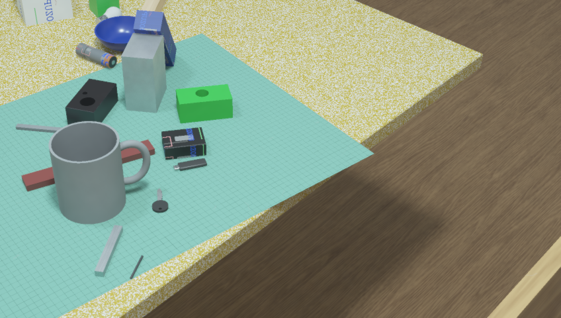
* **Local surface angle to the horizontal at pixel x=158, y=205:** 2 deg
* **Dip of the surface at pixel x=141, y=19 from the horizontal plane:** 34 deg
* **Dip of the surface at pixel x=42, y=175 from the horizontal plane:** 0 deg
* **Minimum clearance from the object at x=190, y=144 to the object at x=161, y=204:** 63 millimeters
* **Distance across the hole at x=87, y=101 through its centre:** 22 millimeters
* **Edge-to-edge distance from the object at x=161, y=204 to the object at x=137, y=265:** 79 millimeters
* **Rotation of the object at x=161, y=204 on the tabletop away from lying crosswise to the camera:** 73 deg
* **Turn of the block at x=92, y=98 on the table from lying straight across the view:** 75 deg
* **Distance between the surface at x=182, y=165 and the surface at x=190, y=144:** 32 millimeters
